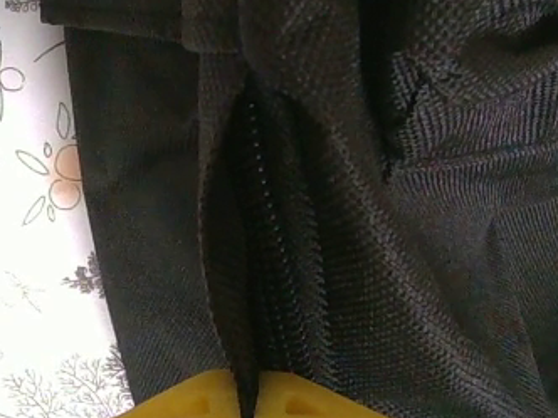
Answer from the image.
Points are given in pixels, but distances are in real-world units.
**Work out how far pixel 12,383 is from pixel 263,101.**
about 15.4 cm

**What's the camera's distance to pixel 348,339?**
about 9.8 cm

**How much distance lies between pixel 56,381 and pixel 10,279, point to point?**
about 3.8 cm

